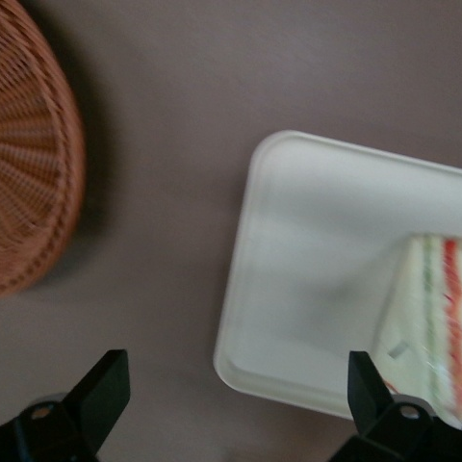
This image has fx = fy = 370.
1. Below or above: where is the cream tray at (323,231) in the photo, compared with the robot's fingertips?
Above
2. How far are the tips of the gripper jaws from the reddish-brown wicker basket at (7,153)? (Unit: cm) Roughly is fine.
31
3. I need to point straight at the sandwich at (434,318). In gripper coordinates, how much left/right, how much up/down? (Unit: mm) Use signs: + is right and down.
146, 36
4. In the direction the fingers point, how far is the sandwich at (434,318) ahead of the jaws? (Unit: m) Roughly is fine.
0.13
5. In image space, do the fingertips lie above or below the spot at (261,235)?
Below
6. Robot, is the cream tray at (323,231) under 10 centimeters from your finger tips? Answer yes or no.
No
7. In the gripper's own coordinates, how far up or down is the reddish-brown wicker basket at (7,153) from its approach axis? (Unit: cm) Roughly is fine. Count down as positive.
-10
